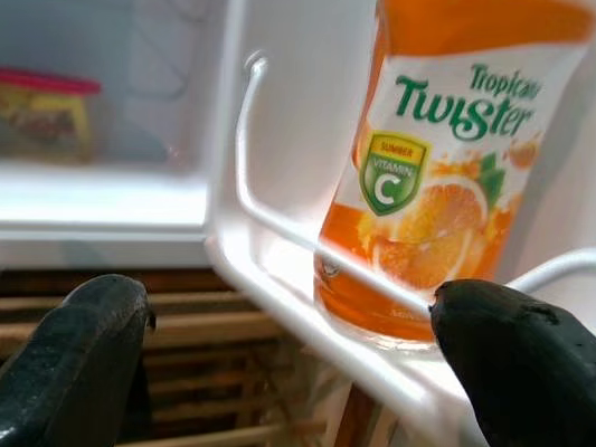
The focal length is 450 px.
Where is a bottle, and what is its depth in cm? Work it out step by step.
Location: (448, 188)
Endpoints: (367, 90), (535, 160)
Size in pixels = √((535 - 367)² + (160 - 90)²) = 182 px
True size ≈ 5.5 cm
Depth = focal length × true size / size in pixels = 450 × 5.5 / 182 = 13.6 cm
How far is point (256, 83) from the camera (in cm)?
19.0
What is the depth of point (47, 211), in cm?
29.1
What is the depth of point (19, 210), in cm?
28.6
